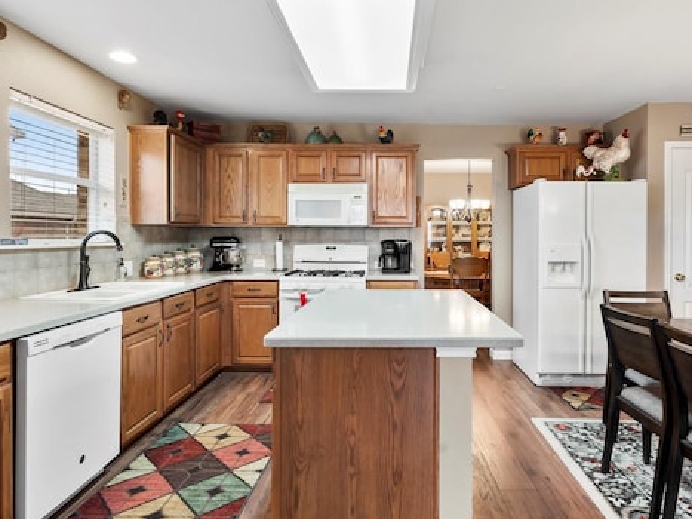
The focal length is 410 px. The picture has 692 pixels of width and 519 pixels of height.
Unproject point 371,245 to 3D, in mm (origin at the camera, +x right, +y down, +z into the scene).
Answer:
(289, -161, 4404)

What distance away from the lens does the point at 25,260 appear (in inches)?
102

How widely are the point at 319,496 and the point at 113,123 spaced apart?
3.14 meters

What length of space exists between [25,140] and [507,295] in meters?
4.18

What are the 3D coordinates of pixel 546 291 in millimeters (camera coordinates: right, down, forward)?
(1727, 267, 3428)

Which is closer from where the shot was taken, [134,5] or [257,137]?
[134,5]

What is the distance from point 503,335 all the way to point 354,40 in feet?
4.06

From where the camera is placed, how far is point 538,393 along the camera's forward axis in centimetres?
331

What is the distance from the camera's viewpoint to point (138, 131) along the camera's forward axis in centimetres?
357

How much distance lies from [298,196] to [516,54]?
231 centimetres

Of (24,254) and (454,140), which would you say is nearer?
(24,254)

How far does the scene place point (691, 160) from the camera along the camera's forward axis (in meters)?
3.37

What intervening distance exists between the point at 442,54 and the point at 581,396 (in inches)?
110

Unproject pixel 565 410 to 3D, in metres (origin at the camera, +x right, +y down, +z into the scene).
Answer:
(1.63, 1.10, 2.98)

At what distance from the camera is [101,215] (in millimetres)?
3335

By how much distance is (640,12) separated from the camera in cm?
198

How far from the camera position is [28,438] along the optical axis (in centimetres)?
185

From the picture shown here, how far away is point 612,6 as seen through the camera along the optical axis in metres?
1.95

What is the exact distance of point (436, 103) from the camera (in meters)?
3.58

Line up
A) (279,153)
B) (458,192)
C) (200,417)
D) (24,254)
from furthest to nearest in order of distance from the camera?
1. (458,192)
2. (279,153)
3. (200,417)
4. (24,254)

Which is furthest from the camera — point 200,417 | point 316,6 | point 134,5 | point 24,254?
point 200,417

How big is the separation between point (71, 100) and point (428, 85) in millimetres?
2510

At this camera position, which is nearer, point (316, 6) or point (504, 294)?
point (316, 6)
